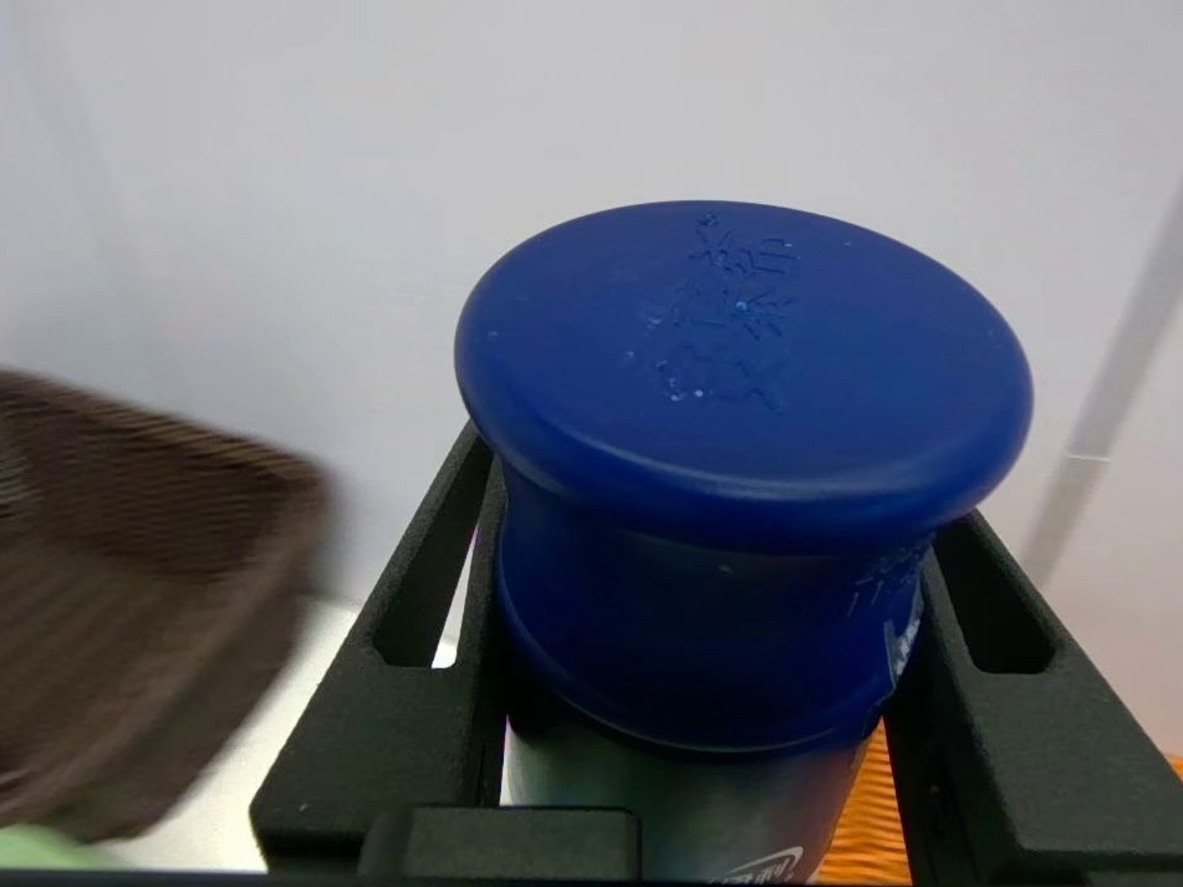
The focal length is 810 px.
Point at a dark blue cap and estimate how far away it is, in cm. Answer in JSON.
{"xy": [744, 381], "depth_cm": 6.3}
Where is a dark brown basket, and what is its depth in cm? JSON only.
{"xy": [59, 539], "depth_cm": 49.3}
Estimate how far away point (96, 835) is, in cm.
34.2
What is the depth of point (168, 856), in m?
0.355
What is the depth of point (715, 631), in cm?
6.5
